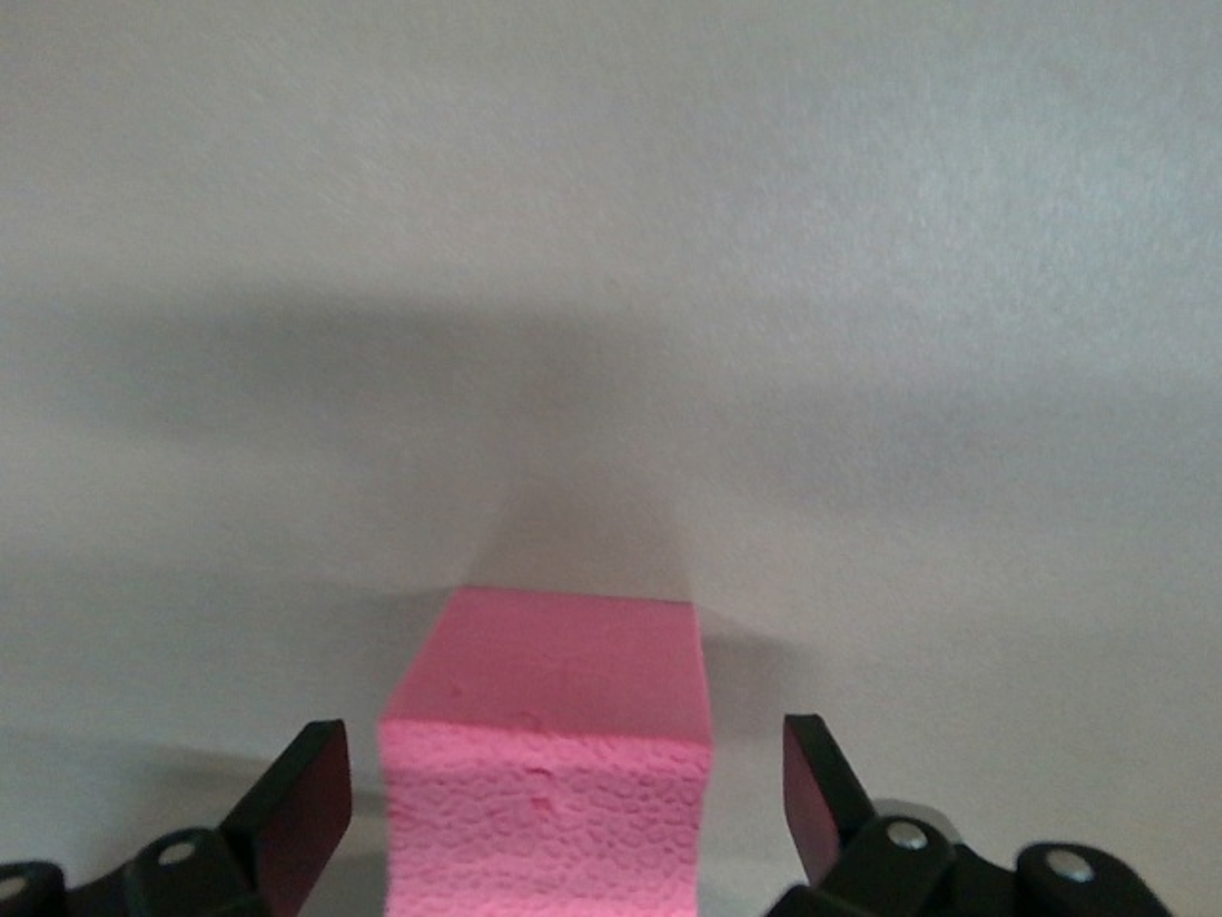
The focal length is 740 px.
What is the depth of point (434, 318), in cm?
16.9
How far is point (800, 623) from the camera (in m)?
0.181
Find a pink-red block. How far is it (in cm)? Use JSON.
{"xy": [547, 765], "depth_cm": 12.6}
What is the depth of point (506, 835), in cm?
13.0
